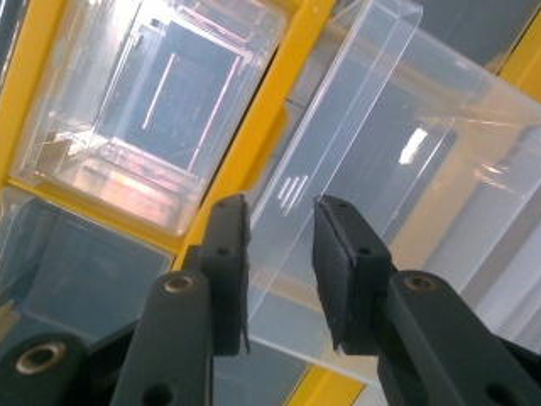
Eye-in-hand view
which farther the point at column 117, row 132 or the point at column 29, row 56: the point at column 117, row 132
the point at column 7, row 85 distance from lens: 141mm
the point at column 398, row 132 depth: 166mm
the point at column 83, row 290 z distance from camera: 241mm
estimated depth of the point at column 2, row 193: 149mm
